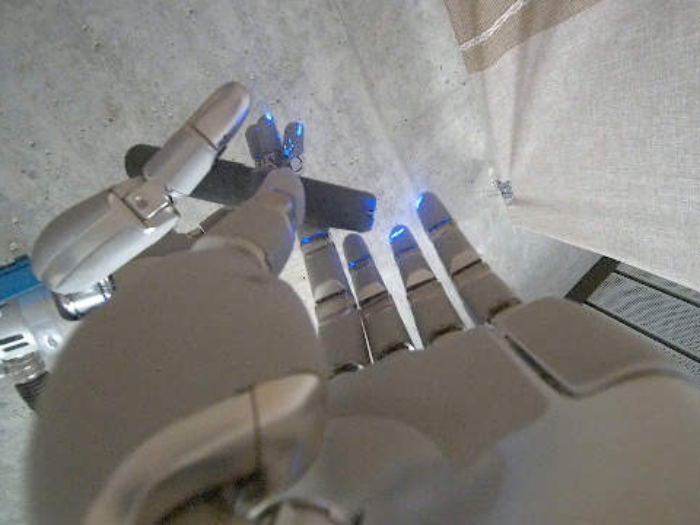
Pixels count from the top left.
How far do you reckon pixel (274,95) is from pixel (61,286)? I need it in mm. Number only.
561

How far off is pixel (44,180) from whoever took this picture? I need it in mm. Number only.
588

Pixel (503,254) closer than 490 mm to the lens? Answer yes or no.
no

